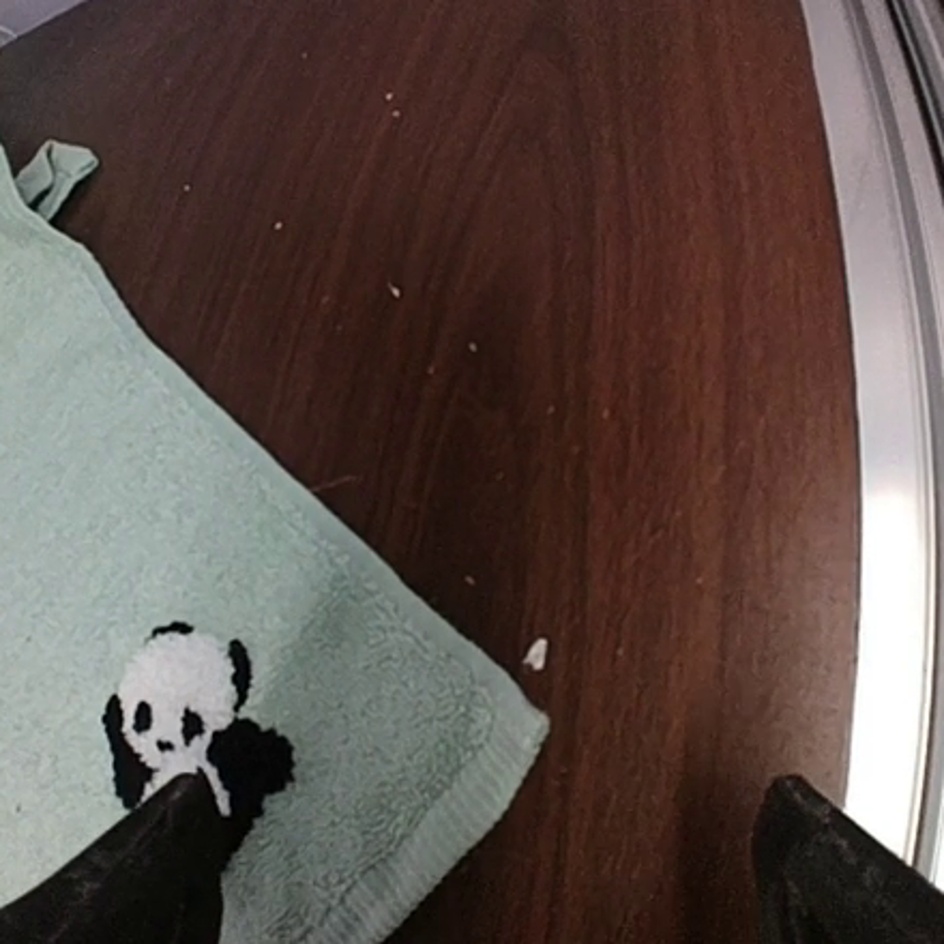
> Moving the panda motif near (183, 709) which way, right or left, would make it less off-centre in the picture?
right
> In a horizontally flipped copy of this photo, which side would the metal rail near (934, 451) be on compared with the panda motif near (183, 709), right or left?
left
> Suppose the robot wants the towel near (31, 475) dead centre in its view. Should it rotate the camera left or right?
left
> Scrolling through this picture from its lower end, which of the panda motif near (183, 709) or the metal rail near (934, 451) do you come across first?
the panda motif
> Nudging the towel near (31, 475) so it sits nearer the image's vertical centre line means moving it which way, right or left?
right
